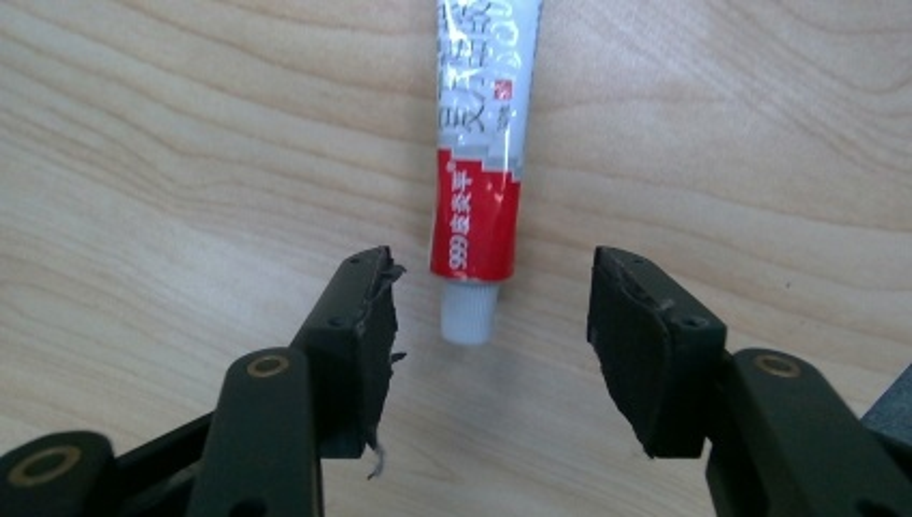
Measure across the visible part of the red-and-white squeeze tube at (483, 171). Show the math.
Physical size ≈ 1.9 cm
Edges: (437, 170), (521, 172)
Size in pixels = √((521 − 437)² + (172 − 170)²) = 84 px
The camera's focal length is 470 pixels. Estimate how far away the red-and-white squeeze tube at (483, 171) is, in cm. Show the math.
Depth = focal length × physical size ÷ size in pixels = 470 × 1.9 ÷ 84 = 10.6 cm
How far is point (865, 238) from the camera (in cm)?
12.3
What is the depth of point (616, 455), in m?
0.149
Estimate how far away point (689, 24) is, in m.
0.108
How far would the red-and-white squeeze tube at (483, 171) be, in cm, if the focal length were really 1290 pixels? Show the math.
Depth = focal length × physical size ÷ size in pixels = 1290 × 1.9 ÷ 84 = 29.2 cm
